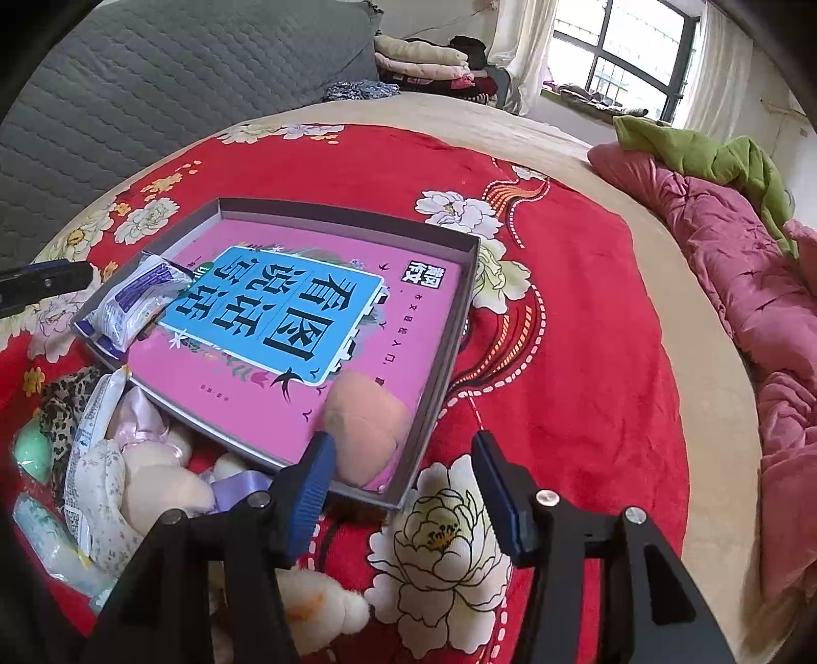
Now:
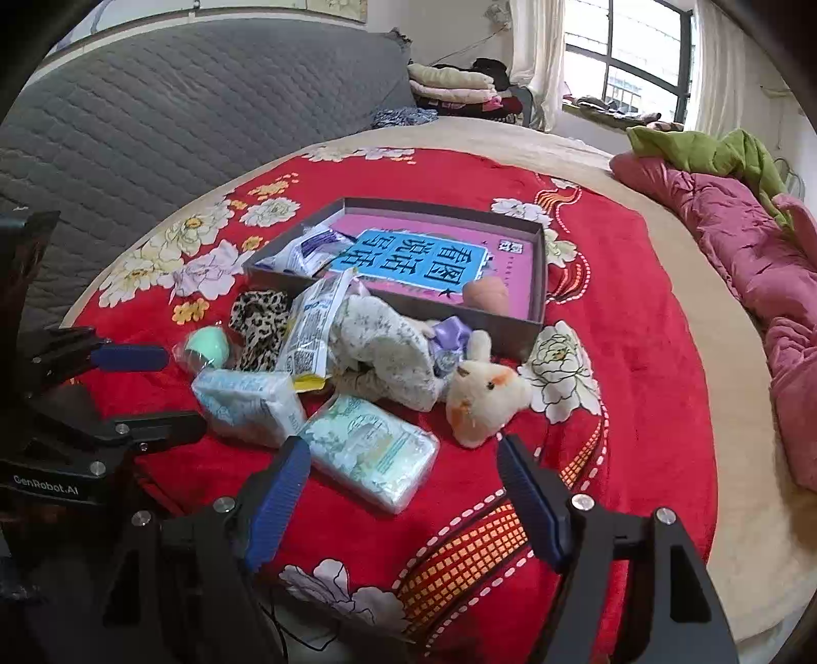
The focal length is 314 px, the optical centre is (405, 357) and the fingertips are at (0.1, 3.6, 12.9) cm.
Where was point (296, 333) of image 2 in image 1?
[65, 479]
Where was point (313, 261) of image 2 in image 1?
[138, 314]
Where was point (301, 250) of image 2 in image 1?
[118, 304]
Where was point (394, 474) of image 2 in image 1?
out of view
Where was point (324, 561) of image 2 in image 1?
out of view
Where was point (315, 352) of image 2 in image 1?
[79, 518]
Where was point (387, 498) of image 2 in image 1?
out of view
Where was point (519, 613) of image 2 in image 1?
out of view
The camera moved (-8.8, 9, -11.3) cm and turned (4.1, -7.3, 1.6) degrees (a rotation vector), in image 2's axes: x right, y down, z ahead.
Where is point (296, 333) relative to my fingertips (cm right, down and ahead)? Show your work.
Same point in image 1: (65, 479)
Lens distortion: too large to triangulate
Depth by eye ≈ 20.8 cm
Right of the camera ≈ -7.6 cm
Down from the camera ≈ -1.6 cm
Offset = (right, down, depth) − fingertips = (-7.6, -1.6, 20.8) − (0.1, 3.6, 12.9) = (-7.7, -5.2, 7.9) cm
Is that point where the fingertips would close? no
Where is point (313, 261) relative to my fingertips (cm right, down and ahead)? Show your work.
Same point in image 1: (138, 314)
Lens distortion: too large to triangulate
Depth by eye ≈ 32.3 cm
Right of the camera ≈ -10.1 cm
Down from the camera ≈ -10.6 cm
Offset = (right, down, depth) − fingertips = (-10.1, -10.6, 32.3) − (0.1, 3.6, 12.9) = (-10.2, -14.2, 19.4) cm
Is that point where the fingertips would close? no
